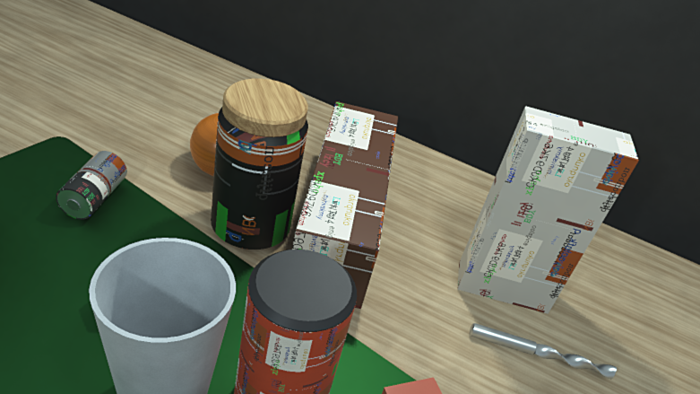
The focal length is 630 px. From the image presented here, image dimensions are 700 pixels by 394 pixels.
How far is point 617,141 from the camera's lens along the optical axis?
1.574ft

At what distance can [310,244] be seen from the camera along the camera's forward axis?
1.627 ft

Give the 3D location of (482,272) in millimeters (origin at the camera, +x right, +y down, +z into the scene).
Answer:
(118, 67, 557)

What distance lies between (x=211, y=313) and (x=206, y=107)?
36.9cm

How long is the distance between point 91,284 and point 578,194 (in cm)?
35.5

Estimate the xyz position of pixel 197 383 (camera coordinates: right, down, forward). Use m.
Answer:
(-0.095, 0.116, 0.392)

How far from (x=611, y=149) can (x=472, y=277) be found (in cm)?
16.7

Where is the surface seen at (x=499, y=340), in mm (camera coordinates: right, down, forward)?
(126, 121, 526)

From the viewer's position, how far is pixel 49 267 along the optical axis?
19.91 inches

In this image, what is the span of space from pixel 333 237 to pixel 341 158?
10.8 cm

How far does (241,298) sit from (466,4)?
0.413 meters

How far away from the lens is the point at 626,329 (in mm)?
577

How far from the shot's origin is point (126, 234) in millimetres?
549

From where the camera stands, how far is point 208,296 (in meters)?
0.413

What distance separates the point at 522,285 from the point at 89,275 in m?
0.366

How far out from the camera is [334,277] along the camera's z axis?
0.386 metres

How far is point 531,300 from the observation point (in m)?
0.566

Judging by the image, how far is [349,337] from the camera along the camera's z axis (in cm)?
50.8
